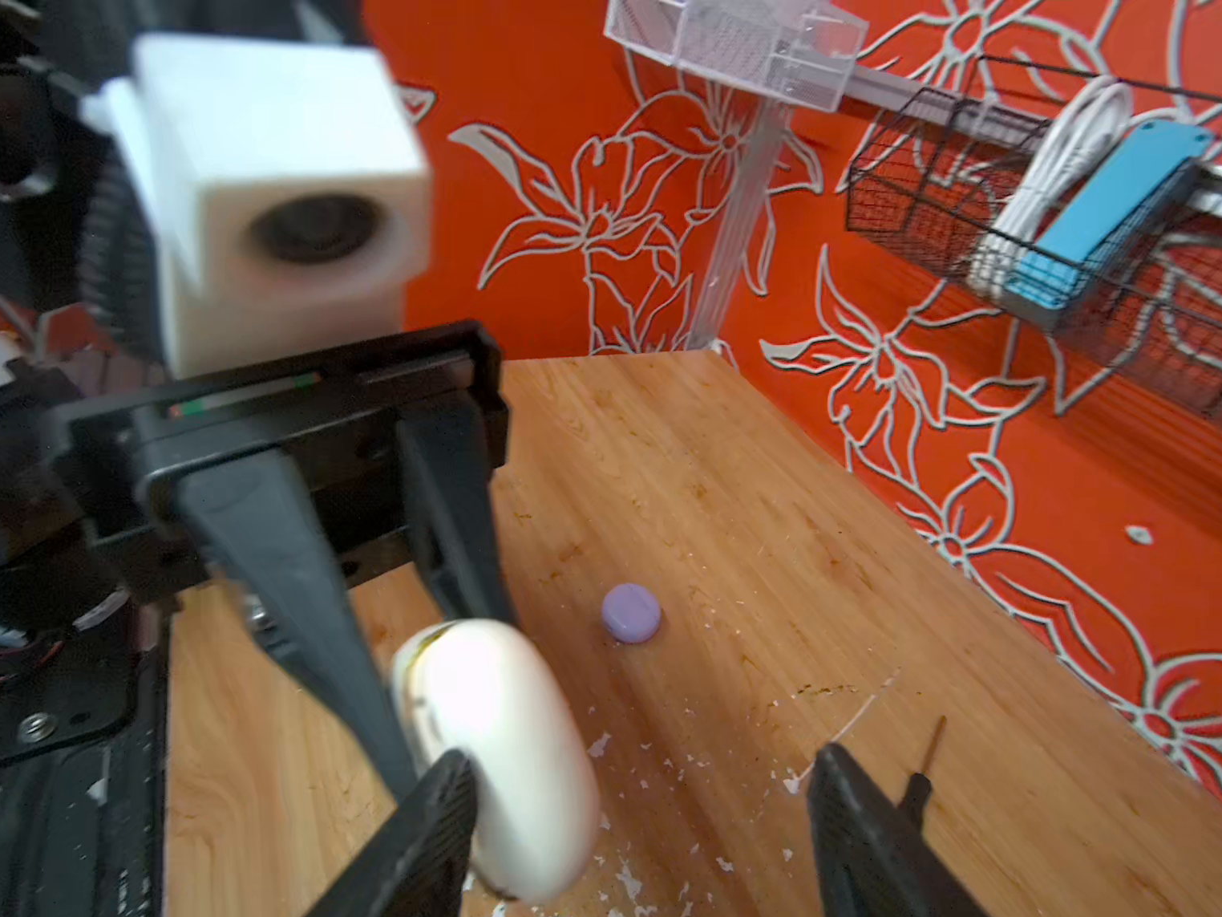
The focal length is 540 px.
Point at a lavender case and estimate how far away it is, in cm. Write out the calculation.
Position in the image: (632, 615)
Opposite edges: (601, 614), (661, 614)
Size in the image = 661 − 601 = 60 px
Physical size ≈ 4.9 cm
Distance from the camera = focal length × physical size / size in the image = 540 × 4.9 / 60 = 44.1 cm
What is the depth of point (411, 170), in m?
0.080
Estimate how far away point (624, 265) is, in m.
0.814
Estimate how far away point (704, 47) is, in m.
0.531
